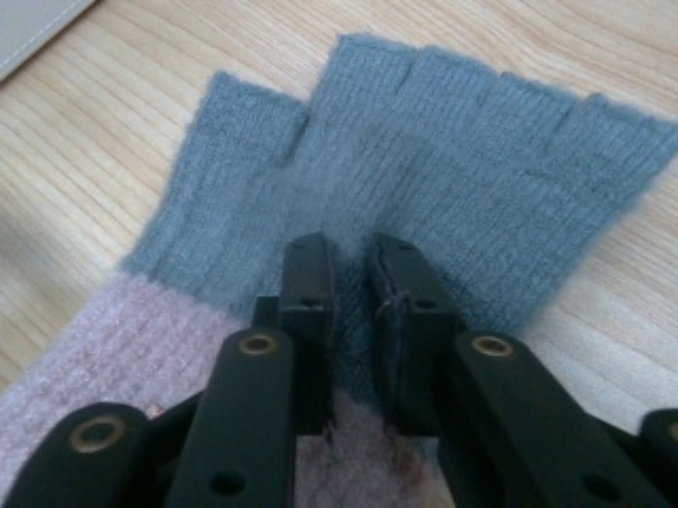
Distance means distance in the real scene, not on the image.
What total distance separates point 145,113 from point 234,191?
6.9cm

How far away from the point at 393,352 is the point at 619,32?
15.0cm

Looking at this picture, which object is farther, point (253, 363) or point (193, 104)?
point (193, 104)

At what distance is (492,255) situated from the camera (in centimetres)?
10.2

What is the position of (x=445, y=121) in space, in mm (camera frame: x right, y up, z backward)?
(26, 33, -116)

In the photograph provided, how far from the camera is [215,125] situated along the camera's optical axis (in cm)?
11.7

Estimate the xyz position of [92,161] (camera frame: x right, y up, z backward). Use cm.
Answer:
(-8.2, 3.1, -14.7)

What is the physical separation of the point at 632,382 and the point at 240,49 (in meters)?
0.16

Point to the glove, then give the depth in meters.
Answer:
(405,180), 0.108 meters

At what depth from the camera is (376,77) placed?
0.13 metres

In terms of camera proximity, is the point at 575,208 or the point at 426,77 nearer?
the point at 575,208

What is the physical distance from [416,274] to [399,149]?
0.04 metres

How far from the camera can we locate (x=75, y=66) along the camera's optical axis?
16.0 centimetres

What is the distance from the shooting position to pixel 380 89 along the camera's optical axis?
12.4cm

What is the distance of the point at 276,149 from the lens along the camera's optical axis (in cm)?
11.2

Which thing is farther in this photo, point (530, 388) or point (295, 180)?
point (295, 180)

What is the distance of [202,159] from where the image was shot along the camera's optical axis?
0.11 metres

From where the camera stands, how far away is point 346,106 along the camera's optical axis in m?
0.12
